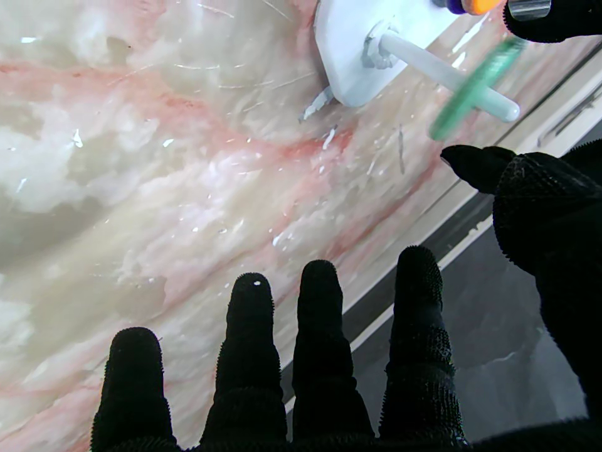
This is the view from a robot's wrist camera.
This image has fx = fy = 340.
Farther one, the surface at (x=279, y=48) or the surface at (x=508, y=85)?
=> The surface at (x=508, y=85)
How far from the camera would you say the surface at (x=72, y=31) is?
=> 11.8cm
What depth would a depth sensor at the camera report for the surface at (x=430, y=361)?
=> 11.1cm
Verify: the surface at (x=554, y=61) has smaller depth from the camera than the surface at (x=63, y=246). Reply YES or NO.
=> NO
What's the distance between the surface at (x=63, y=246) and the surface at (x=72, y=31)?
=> 9.9cm
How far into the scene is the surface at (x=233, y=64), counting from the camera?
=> 16.4cm
